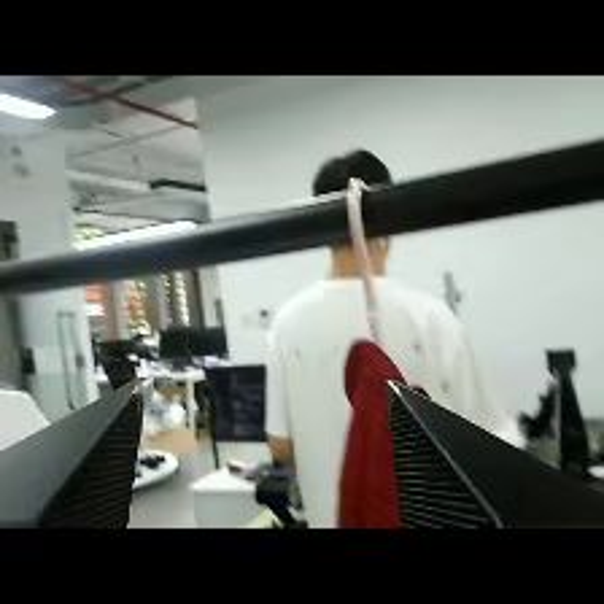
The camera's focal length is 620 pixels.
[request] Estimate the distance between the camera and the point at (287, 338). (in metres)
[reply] Approx. 1.377 metres.
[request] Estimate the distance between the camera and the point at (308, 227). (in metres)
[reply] Approx. 0.378 metres.
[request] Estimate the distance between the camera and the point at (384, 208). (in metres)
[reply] Approx. 0.357 metres.
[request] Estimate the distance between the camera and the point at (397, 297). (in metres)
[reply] Approx. 1.308 metres.
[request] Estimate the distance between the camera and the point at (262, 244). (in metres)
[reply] Approx. 0.391 metres.
